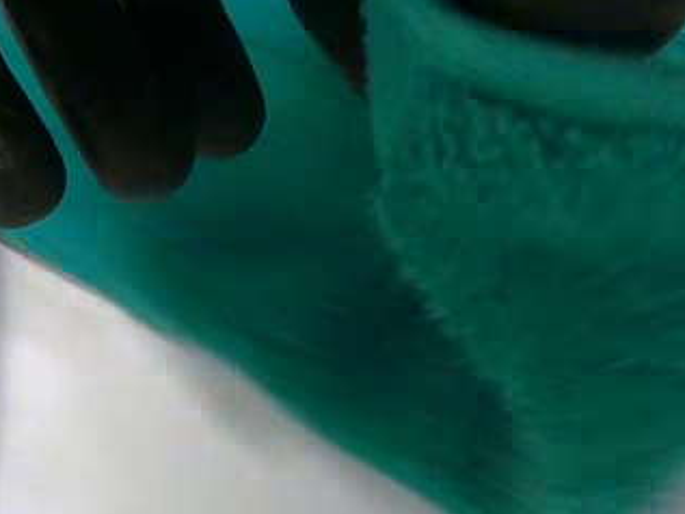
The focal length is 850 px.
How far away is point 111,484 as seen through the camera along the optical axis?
0.702 feet

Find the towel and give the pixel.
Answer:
(560, 292)

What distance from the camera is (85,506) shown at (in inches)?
8.33

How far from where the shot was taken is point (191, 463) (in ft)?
0.693

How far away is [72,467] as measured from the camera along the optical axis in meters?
0.217

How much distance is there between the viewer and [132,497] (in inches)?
8.31
